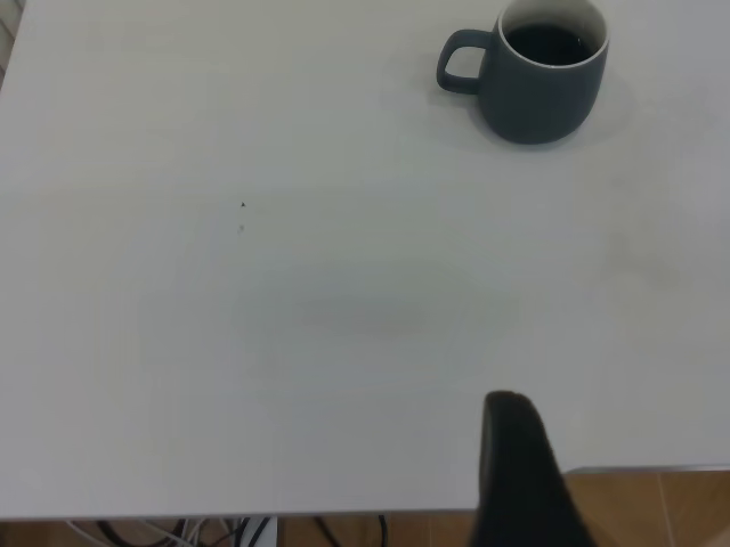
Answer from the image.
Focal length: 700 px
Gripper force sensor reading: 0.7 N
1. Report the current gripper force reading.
The gripper force reading is 0.7 N.
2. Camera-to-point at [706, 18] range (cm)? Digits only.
62.1
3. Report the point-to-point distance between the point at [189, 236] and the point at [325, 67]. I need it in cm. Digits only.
19.5
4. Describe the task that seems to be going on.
The gripper seems to be getting ready to handle a mug on a table.
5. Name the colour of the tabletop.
The tabletop is white.
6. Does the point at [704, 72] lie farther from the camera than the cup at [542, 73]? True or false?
true
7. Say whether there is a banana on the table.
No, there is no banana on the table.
